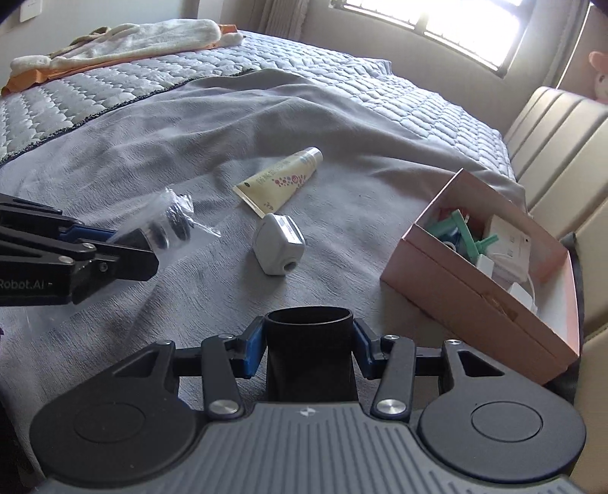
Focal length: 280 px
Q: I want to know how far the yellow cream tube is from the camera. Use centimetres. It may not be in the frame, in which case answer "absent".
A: ~27.9 cm
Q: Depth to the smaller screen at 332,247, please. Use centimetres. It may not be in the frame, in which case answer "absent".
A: absent
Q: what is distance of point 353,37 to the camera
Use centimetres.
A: ~166.6 cm
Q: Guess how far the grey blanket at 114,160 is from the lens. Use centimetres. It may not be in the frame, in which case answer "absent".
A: ~25.5 cm
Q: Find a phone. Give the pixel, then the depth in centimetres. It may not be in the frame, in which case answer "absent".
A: absent
